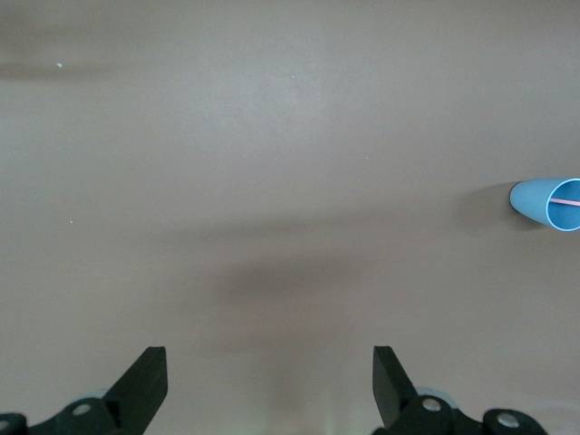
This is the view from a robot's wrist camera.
What is the direct line distance between the spot at column 335, row 322 and the cup at column 542, row 201? Report lengths in inches. Answer in JSON. -> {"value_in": 15.3}
distance camera the spot at column 421, row 353
Report lengths in inches. Answer in JSON. -> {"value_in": 26.4}
Do you think the spot at column 169, row 362 or the spot at column 32, row 57 is closer to the camera? Answer in JSON. -> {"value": "spot at column 32, row 57"}
Where along the depth axis is the cup at column 542, row 201, counting from the camera? Report lengths in inches. Answer in JSON. -> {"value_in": 20.9}
Depth to the spot at column 102, row 96, please. Report lengths in inches. Answer in JSON. -> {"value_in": 21.2}
Find the distance between the spot at column 421, row 353 and the spot at column 102, row 96. Report lengths in inches. Answer in JSON. -> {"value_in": 28.1}
how far apart the spot at column 32, row 57 and the spot at column 55, row 198
Report lengths in inches. Answer in JSON. -> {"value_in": 8.4}
Checking: how far is the spot at column 358, row 353 from my camera right now? Report lengths in inches. Answer in JSON. -> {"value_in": 26.2}
